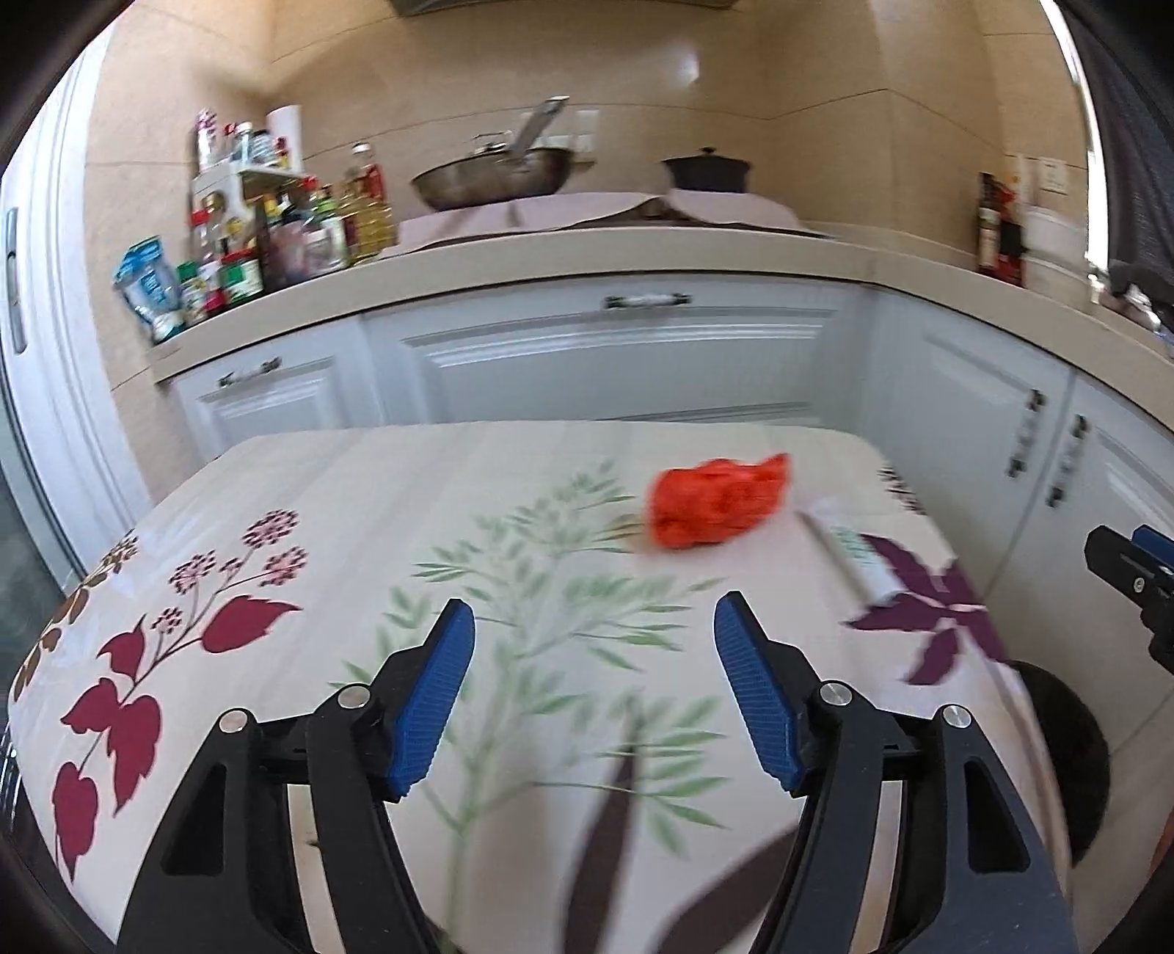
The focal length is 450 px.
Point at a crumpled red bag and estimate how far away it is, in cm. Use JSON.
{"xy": [715, 500], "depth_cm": 23.9}
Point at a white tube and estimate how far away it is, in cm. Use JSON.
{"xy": [854, 555], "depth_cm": 22.7}
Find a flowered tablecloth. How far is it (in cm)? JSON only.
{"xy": [329, 500], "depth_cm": 33.6}
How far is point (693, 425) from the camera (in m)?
0.41
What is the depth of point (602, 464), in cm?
35.4
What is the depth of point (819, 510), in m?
0.27
